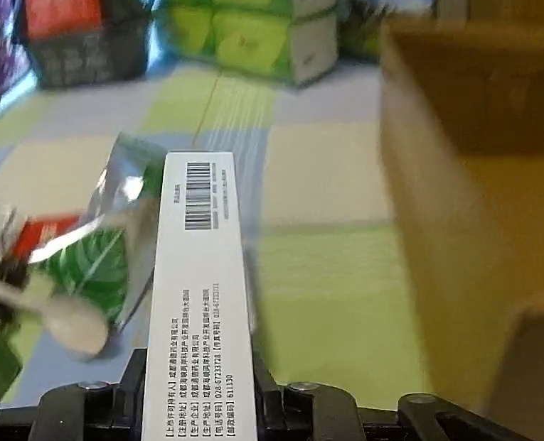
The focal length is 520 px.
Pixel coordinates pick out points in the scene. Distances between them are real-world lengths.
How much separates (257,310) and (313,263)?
0.061 meters

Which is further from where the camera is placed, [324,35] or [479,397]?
[324,35]

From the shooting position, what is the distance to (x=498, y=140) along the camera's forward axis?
48.0cm

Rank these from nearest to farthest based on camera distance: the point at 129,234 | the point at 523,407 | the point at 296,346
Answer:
the point at 523,407, the point at 296,346, the point at 129,234

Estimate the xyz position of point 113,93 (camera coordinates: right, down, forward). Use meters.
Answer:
(-0.207, -0.171, 0.675)

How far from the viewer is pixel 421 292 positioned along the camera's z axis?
32.0cm

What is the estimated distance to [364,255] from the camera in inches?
15.53

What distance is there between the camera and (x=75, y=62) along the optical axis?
669 mm

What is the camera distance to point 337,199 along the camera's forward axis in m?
0.453

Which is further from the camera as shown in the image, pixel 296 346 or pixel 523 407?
pixel 296 346

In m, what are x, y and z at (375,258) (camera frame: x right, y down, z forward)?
(0.077, 0.028, 0.390)

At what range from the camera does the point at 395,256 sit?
1.283 feet

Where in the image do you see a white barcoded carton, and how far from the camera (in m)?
(200, 306), 0.120 m

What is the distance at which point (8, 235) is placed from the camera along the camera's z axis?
0.402 m

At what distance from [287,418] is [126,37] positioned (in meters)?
0.660

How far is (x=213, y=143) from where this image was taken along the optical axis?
21.31 inches

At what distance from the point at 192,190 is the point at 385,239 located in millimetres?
275

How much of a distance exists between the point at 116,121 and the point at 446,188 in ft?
1.495
